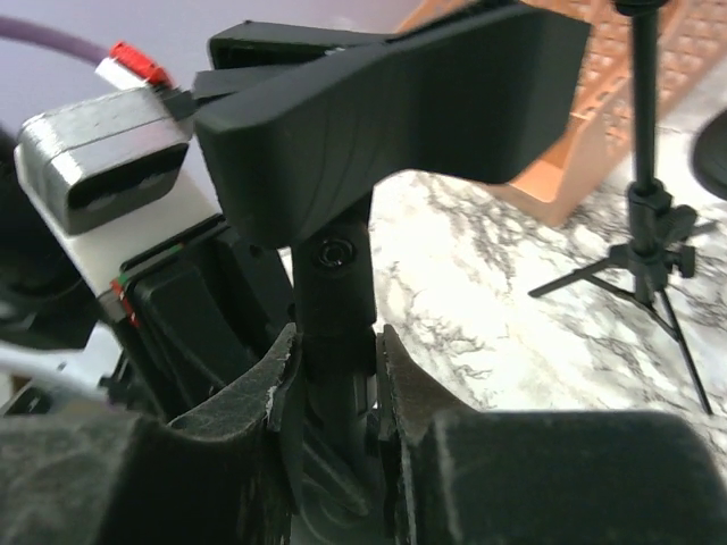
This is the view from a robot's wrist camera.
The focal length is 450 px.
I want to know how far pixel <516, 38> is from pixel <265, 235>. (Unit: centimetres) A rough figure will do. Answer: 6 centimeters
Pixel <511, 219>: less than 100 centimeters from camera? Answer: yep
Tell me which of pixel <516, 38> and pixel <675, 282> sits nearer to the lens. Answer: pixel <516, 38>
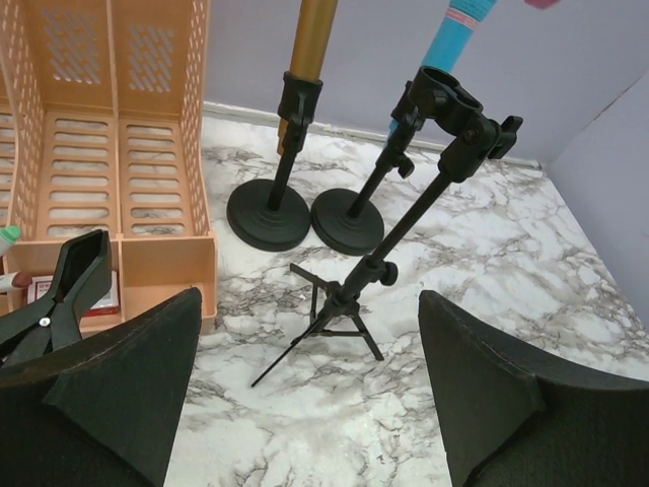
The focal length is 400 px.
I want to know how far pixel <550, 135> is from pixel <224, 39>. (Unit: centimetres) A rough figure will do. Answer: 70 centimeters
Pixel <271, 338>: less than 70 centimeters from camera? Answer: yep
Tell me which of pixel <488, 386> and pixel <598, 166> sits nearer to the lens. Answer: pixel <488, 386>
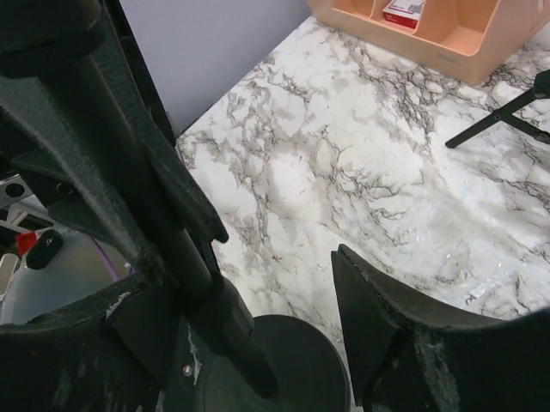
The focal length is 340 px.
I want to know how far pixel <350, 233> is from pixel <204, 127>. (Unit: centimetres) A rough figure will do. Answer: 37 centimeters
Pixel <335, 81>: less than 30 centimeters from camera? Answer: nope
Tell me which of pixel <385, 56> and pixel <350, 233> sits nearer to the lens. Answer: pixel <350, 233>
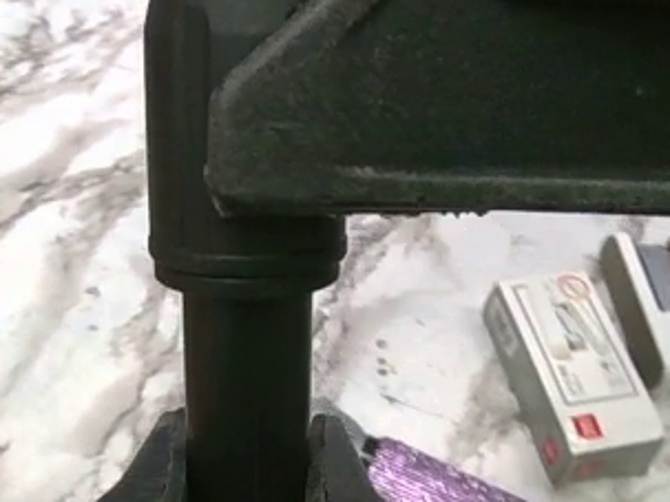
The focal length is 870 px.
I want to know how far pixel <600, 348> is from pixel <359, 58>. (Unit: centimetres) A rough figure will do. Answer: 40 centimeters
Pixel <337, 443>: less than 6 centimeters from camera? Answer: nope
